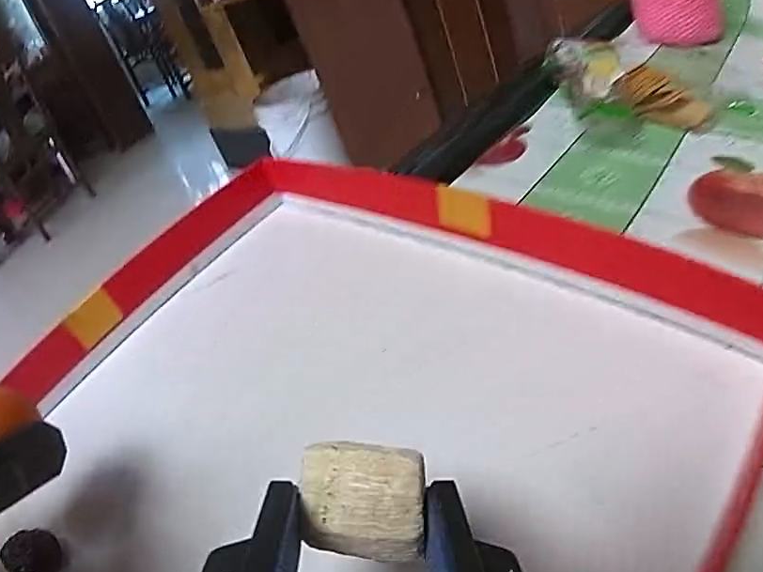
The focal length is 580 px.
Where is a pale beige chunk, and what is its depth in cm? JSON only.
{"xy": [362, 514], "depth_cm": 11.5}
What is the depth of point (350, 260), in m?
0.253
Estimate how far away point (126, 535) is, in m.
0.186
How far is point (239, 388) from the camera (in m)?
0.219
